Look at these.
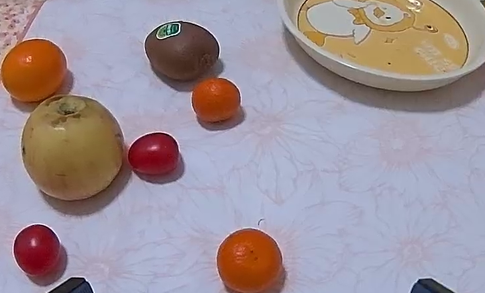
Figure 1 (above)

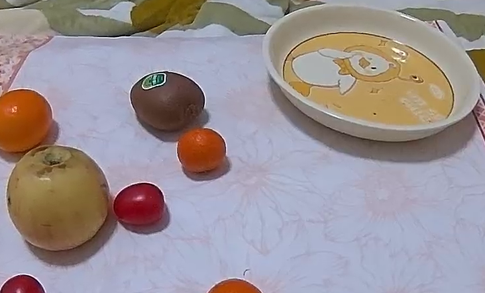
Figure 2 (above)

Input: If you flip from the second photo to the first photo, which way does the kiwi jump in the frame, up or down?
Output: up
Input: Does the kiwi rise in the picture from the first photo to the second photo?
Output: no
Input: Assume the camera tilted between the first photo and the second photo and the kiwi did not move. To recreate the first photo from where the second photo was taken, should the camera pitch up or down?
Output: down
